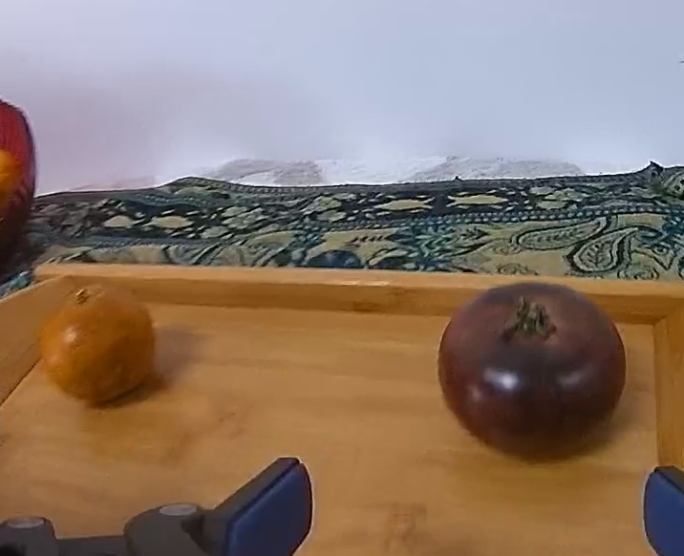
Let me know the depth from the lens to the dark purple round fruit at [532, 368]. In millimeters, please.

I'd say 219 mm.

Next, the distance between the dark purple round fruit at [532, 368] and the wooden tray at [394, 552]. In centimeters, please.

That's roughly 7.4 cm.

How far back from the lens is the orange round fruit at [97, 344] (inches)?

Roughly 11.3 in from the viewpoint.

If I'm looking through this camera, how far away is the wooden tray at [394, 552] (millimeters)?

Approximately 214 mm.

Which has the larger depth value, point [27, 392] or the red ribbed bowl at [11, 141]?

The red ribbed bowl at [11, 141] lies farther out.

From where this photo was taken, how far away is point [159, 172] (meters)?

Close to 0.644 m.

